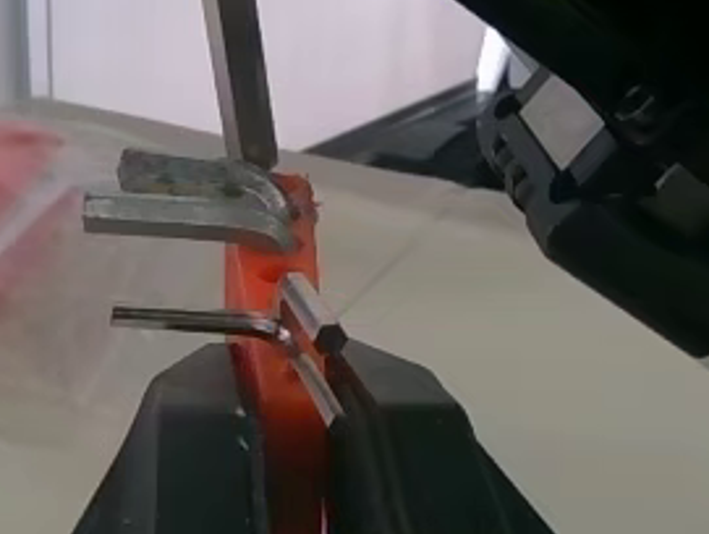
**Distance from camera to the point at (553, 166) minus distance to the point at (163, 383): what is it?**
0.037 meters

**Is the point at (461, 464) more distant from the camera than 0.04 meters?**
yes

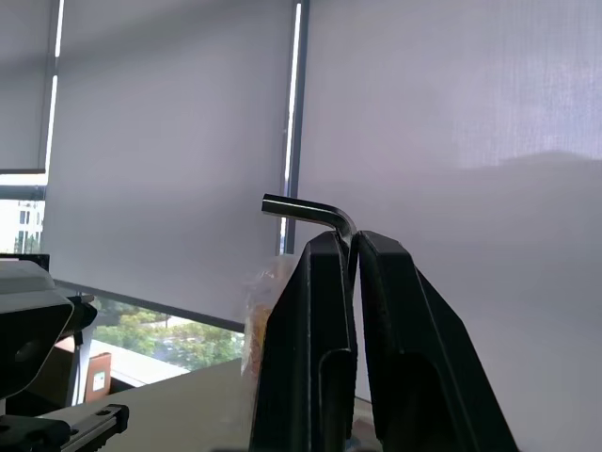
**Distance from camera to the loose hex key seen at (316, 210) minus distance to the point at (270, 352): what is it?**
0.037 meters

**Is the point at (409, 281) more distant from the camera than 0.14 meters?**
no

